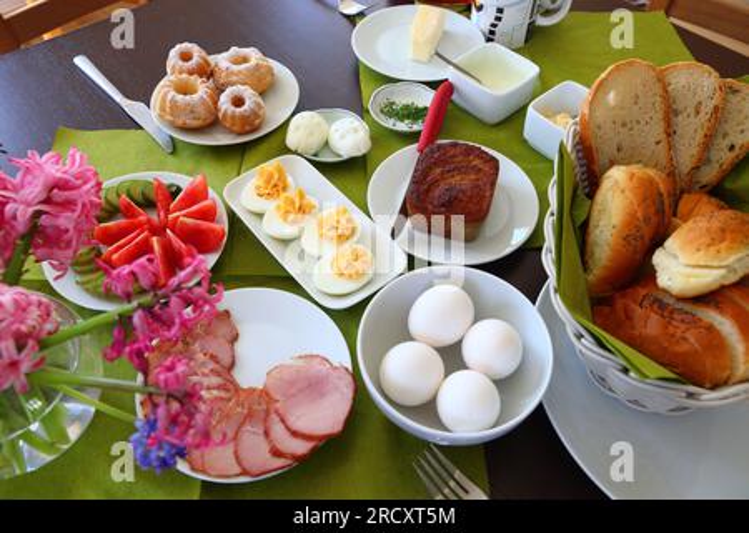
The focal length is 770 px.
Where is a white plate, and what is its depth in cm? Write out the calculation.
Location: (273, 343)
Edges: (192, 477), (302, 298)
Apparent size = √((302 − 192)² + (477 − 298)²) = 210 px
True size ≈ 18.0 cm
Distance = focal length × true size / apparent size = 770 × 18.0 / 210 = 66.0 cm
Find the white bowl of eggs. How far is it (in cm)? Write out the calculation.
Location: (453, 355)
Edges: (360, 325), (548, 383)
Apparent size = √((548 − 360)² + (383 − 325)²) = 197 px
True size ≈ 15.5 cm
Distance = focal length × true size / apparent size = 770 × 15.5 / 197 = 60.6 cm
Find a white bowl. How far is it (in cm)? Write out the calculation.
Location: (486, 305)
Edges: (360, 327), (550, 372)
Apparent size = √((550 − 360)² + (372 − 327)²) = 195 px
True size ≈ 15.7 cm
Distance = focal length × true size / apparent size = 770 × 15.7 / 195 = 62.0 cm
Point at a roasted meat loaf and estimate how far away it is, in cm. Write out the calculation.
Location: (451, 189)
Edges: (426, 230), (476, 147)
Apparent size = √((476 − 426)² + (230 − 147)²) = 97 px
True size ≈ 9.2 cm
Distance = focal length × true size / apparent size = 770 × 9.2 / 97 = 73.0 cm
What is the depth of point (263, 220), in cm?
73.5
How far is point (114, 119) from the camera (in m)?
0.846
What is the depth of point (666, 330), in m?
0.560
